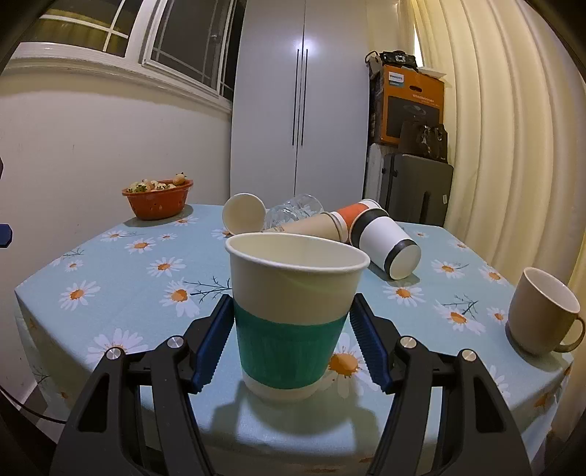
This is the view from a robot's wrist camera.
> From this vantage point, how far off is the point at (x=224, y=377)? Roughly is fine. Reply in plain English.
The estimated depth of the point at (x=224, y=377) from the camera is 13 cm.
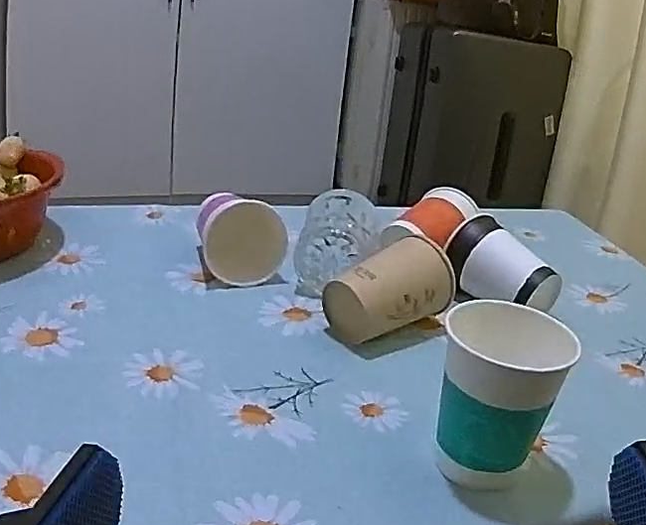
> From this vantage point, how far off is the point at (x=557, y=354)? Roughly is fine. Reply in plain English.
The estimated depth of the point at (x=557, y=354) from the camera is 32 cm.
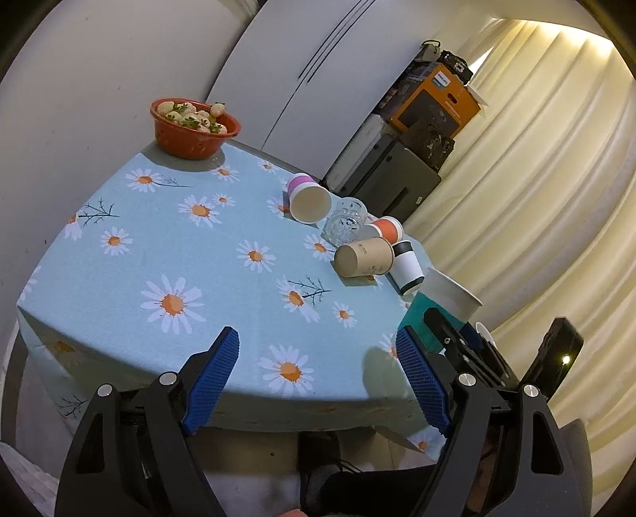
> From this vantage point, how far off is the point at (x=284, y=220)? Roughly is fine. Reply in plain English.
The estimated depth of the point at (x=284, y=220) from the camera is 41 cm.
